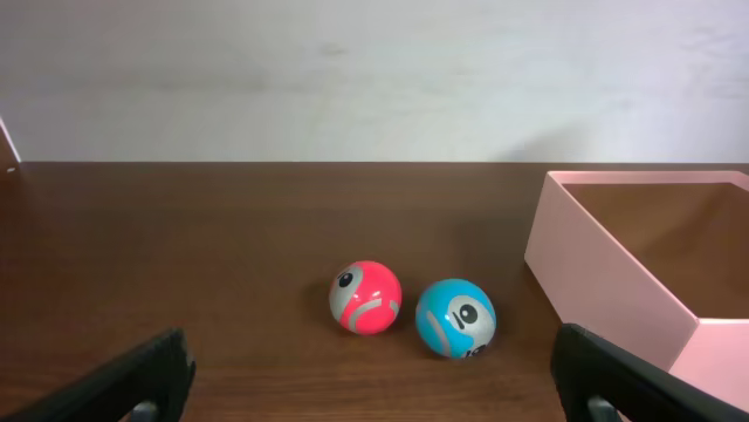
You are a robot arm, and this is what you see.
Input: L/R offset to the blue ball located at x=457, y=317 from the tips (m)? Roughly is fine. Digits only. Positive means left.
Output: -0.06
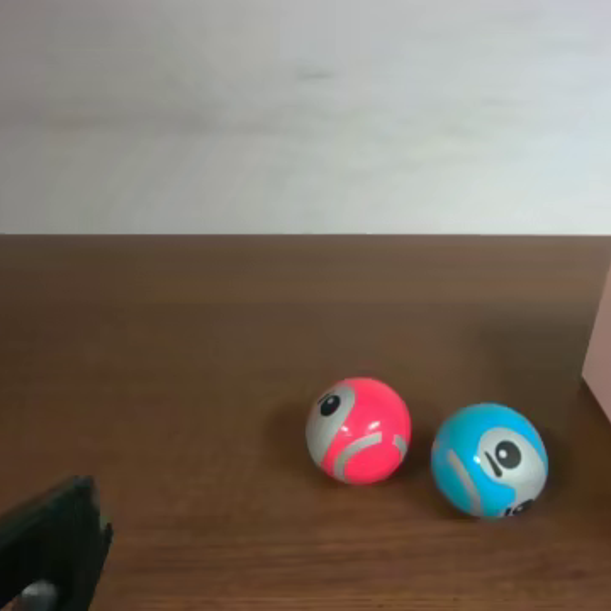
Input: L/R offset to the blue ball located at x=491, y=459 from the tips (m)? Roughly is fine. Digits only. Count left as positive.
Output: -0.06
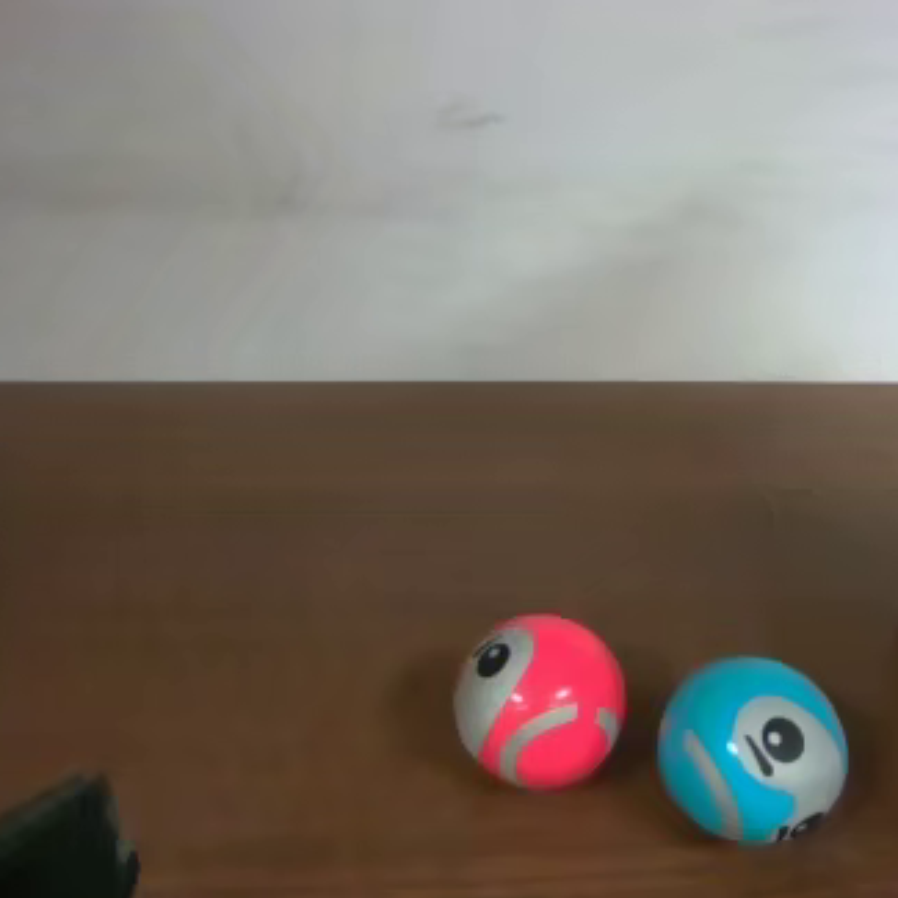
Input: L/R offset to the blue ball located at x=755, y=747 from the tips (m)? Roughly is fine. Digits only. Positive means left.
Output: -0.06
